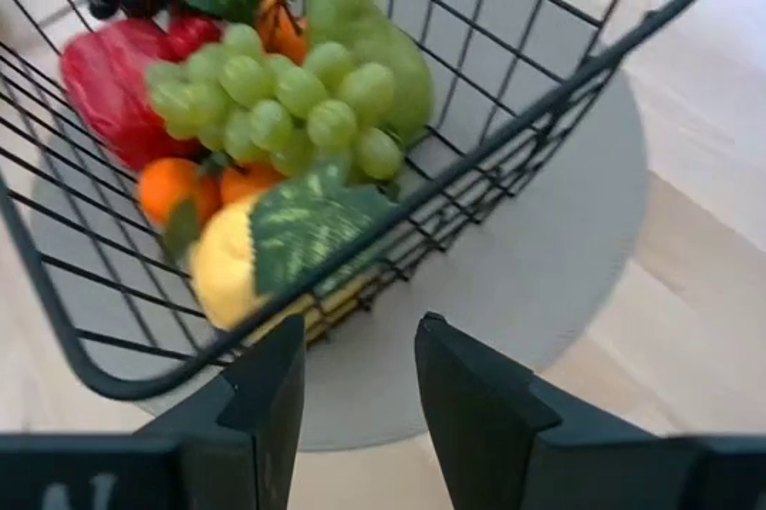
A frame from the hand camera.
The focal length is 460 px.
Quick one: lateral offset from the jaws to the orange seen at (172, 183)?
left: 8.7 centimetres

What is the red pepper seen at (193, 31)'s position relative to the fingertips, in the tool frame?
left: 7.4 centimetres; up: 7.8 centimetres; forward: 15.1 centimetres

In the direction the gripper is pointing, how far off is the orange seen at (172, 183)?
about 13.4 centimetres

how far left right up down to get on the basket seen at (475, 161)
right: 2.9 centimetres; up: 3.6 centimetres

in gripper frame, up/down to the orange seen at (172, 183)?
up: 0.6 centimetres

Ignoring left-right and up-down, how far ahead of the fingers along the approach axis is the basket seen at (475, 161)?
about 2.4 centimetres

